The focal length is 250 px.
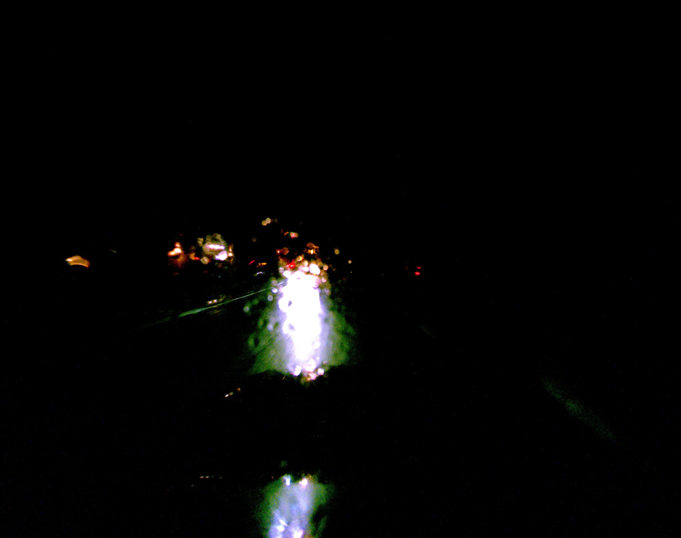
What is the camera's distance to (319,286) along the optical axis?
24073mm

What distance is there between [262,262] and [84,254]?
29.5 m

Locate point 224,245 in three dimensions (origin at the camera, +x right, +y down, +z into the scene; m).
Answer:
(-17.13, -3.07, 36.12)

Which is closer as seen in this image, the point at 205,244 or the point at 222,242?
the point at 205,244

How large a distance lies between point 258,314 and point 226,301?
17.1 ft

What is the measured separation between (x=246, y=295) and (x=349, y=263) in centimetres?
3036

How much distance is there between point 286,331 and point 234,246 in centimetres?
3570

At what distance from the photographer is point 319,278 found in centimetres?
2484

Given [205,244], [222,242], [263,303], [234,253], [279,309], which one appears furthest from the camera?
[234,253]

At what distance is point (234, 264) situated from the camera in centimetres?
3846

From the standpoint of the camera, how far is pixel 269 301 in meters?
12.8

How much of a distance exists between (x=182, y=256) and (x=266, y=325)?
2762 centimetres

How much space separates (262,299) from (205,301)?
2905mm

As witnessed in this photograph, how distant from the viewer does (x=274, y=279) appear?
29.5 meters

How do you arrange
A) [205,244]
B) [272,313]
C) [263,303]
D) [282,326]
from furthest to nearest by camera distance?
[205,244]
[263,303]
[272,313]
[282,326]

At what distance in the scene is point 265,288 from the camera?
76.7 ft

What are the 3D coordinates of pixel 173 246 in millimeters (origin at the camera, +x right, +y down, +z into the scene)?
(-18810, -2308, 27860)

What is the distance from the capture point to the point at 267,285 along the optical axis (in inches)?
920

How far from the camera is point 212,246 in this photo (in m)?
33.4

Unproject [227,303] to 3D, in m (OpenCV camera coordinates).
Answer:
(-5.71, 1.74, 12.31)

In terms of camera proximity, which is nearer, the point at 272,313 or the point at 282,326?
the point at 282,326

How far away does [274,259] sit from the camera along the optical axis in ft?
93.1

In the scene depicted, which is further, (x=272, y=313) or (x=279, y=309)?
(x=279, y=309)
